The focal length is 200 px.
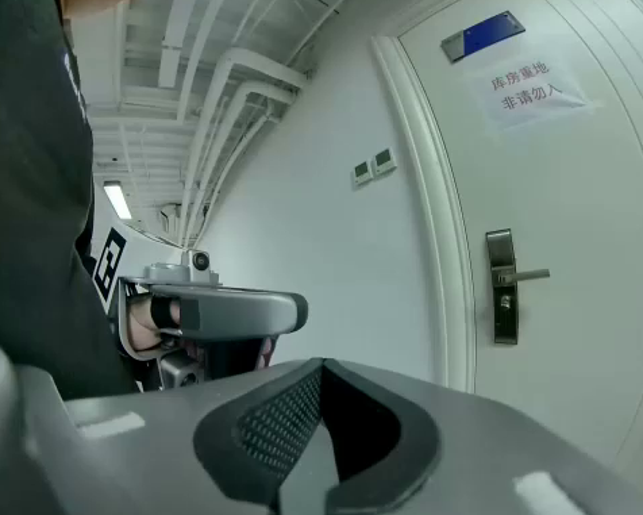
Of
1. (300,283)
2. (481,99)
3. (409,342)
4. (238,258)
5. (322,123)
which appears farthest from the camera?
(238,258)

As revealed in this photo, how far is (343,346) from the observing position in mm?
996

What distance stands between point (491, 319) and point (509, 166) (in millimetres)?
457

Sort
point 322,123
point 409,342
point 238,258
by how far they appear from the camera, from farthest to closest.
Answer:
point 238,258 > point 322,123 > point 409,342

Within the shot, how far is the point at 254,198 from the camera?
1.67m

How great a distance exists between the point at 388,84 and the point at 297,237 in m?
0.90

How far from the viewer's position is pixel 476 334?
0.53 metres

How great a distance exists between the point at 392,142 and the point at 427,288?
561mm

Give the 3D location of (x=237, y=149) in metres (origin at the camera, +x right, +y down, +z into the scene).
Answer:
(-0.725, -0.918, 1.569)

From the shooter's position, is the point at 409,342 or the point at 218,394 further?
the point at 409,342

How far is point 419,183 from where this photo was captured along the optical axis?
24.31 inches

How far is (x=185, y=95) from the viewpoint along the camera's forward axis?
0.95m

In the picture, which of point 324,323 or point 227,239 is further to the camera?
point 227,239

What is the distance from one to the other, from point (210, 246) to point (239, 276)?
5.166 feet

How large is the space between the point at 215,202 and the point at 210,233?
0.69m

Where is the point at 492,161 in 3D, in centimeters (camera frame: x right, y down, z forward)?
(49.6, -28.4, 45.4)

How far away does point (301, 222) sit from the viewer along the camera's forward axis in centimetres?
117.7

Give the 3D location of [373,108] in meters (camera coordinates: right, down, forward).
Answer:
(0.214, -0.631, 0.739)

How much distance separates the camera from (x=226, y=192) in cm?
229.7

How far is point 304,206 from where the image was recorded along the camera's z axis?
1146 mm

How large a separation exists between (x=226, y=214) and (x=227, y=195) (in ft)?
0.75

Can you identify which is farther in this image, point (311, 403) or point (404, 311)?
point (404, 311)

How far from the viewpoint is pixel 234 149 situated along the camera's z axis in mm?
1664
